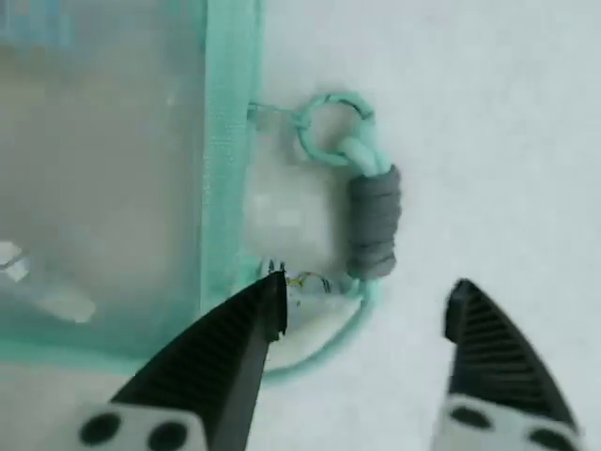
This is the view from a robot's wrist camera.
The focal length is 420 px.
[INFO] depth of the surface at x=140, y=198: 186 mm
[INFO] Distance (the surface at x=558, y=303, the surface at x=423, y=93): 122 mm
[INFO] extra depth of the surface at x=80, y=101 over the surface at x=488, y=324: 68 mm
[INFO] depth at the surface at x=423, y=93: 178 mm
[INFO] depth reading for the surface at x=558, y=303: 207 mm
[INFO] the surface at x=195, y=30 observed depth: 168 mm
